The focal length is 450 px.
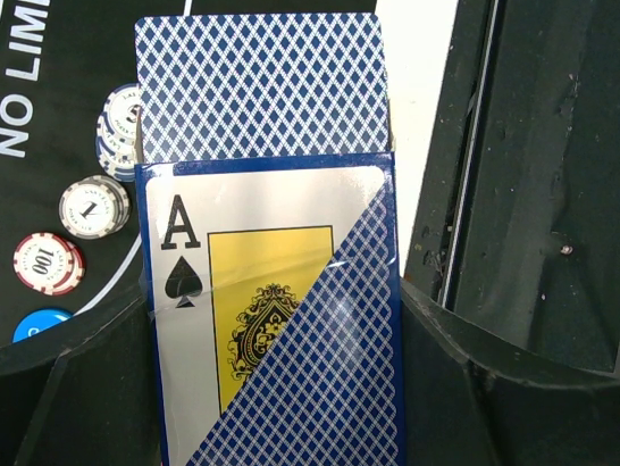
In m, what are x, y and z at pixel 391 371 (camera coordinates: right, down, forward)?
(0.013, 0.022, 0.073)

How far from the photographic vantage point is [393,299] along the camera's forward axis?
0.380 ft

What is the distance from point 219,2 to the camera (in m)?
0.308

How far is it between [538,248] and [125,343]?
1.072 ft

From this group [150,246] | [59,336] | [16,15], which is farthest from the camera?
[16,15]

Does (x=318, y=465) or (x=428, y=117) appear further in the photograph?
(x=428, y=117)

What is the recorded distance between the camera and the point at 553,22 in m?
0.328

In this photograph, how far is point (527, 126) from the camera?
0.332 metres

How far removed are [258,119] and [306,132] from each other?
0.012 metres

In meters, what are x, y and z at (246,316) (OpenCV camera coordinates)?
(-0.016, 0.021, 0.112)

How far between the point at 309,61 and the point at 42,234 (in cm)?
26.5

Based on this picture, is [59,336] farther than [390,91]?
No

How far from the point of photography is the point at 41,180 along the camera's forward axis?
306mm

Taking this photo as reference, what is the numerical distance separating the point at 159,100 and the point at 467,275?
28.2cm

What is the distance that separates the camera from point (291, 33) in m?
0.113

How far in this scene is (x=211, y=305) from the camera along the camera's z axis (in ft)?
0.364

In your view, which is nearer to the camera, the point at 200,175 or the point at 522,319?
the point at 200,175

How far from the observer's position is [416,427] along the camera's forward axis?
2.30 inches

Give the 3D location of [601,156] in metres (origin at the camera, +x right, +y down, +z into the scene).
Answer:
(0.218, -0.057, 0.336)

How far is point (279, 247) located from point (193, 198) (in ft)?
0.080

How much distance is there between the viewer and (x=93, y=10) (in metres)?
0.301

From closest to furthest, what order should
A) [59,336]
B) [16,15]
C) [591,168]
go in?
1. [59,336]
2. [16,15]
3. [591,168]

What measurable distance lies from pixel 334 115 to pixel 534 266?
28.1 centimetres
